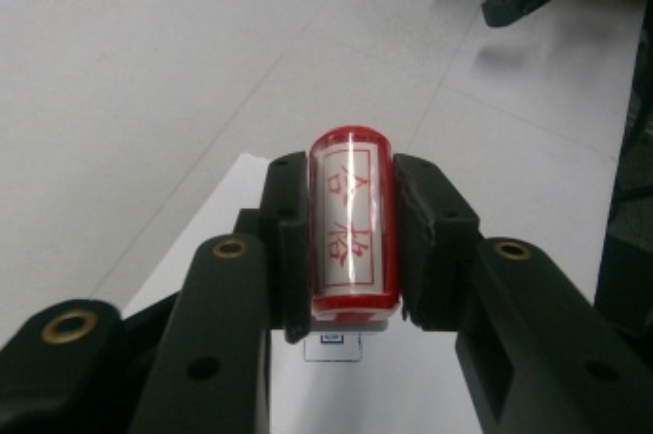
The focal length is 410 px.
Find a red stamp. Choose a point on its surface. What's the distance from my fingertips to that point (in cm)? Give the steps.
Where the fingertips would meet: pixel (339, 209), depth ≈ 10.8 cm
Red stamp: pixel (354, 222), depth ≈ 10.2 cm
Ahead = object depth − fingertip depth = 10.2 − 10.8 = -0.6 cm
Right of the fingertips ≈ 0.3 cm
Down from the fingertips ≈ 0.3 cm
Straight-line distance = √(ahead² + right² + down²) = √((-0.6)² + 0.3² + 0.3²) = 0.7 cm
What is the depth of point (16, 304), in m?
0.171
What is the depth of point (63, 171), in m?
0.202
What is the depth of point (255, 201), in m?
0.200
